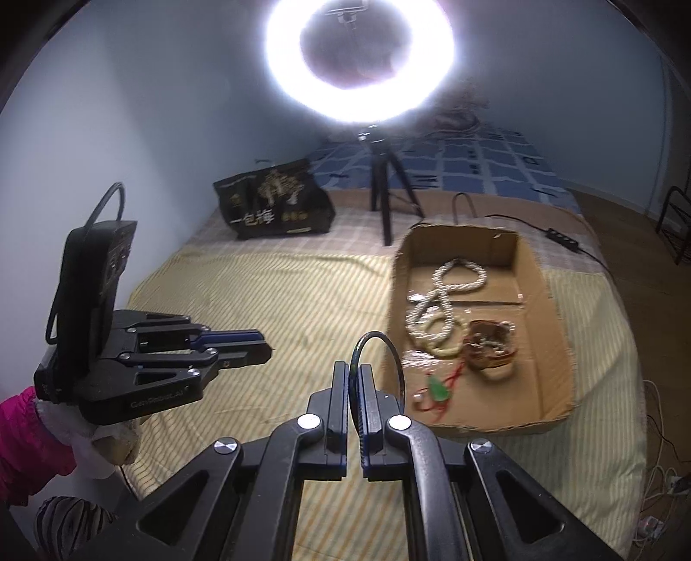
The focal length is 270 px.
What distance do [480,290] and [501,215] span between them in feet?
0.756

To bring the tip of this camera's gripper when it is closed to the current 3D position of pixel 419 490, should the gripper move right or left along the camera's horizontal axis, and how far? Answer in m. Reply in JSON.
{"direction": "right", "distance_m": 0.017}

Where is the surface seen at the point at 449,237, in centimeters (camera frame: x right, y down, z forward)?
(14.2, -8.7, 34.3)

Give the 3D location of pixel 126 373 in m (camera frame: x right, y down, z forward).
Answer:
(-0.126, 0.042, 0.108)

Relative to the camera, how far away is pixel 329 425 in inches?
3.22

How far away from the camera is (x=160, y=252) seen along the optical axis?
56.6 centimetres

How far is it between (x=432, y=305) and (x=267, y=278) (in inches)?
10.62

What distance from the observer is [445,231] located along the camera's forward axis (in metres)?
0.339

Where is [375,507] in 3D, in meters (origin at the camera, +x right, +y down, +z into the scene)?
(0.025, 0.185, 0.184)

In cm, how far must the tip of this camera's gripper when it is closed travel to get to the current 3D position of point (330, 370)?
17.1

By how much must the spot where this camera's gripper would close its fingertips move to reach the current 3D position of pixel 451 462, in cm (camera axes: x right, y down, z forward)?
(3.0, 1.3, -6.4)

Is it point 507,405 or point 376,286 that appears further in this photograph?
point 376,286

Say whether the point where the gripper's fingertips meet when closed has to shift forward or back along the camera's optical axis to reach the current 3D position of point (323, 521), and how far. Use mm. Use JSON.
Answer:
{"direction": "forward", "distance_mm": 52}

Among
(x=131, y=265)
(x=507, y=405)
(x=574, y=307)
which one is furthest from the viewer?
(x=131, y=265)

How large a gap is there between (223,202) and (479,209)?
0.534 metres

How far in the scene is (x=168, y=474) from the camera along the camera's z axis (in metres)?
0.221

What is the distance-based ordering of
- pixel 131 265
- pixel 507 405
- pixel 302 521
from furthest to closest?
pixel 131 265, pixel 507 405, pixel 302 521

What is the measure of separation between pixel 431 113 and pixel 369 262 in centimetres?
90.1

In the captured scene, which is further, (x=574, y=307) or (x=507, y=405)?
(x=574, y=307)

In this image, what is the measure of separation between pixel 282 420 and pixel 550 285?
0.392 meters

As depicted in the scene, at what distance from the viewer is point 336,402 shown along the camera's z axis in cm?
9.3

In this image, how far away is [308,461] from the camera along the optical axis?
67mm

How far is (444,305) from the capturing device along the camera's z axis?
0.990 ft

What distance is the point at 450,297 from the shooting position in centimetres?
32.2

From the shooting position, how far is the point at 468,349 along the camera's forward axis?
0.246 metres

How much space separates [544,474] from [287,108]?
126.5 centimetres

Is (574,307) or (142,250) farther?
(142,250)
